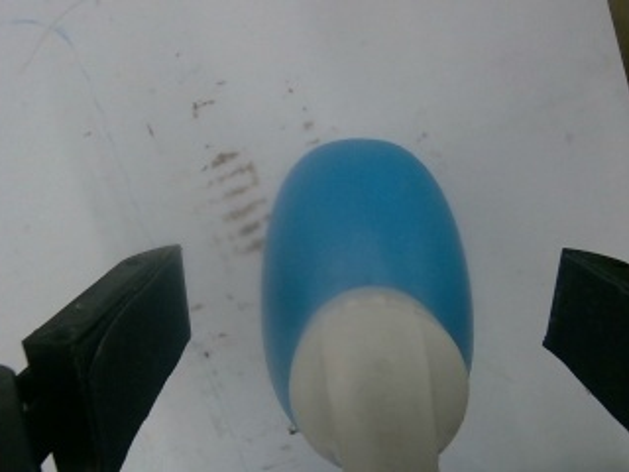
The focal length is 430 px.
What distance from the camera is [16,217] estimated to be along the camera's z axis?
274 millimetres

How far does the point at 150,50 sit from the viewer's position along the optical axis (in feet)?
0.838

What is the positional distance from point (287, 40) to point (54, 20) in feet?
0.460

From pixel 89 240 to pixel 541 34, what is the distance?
0.988ft

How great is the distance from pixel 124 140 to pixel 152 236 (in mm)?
61

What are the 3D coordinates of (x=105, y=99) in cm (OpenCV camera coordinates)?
(-12.7, -8.3, 26.1)

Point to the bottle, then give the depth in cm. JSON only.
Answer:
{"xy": [364, 295], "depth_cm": 8.1}

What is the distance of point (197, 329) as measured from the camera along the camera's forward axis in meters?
0.276

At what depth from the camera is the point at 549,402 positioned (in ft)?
0.888

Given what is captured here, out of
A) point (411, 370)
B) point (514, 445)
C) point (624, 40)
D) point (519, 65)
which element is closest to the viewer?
point (411, 370)

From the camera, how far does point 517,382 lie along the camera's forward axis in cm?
27.0

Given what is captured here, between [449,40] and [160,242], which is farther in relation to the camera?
[160,242]

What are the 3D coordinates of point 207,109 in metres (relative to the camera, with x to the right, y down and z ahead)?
(-0.064, -0.076, 0.258)

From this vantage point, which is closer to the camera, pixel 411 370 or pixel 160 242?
pixel 411 370

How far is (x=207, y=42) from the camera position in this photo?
253 mm

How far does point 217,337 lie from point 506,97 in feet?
0.758

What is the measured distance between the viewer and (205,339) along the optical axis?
0.277 m

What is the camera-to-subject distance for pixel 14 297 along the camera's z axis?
0.921 feet
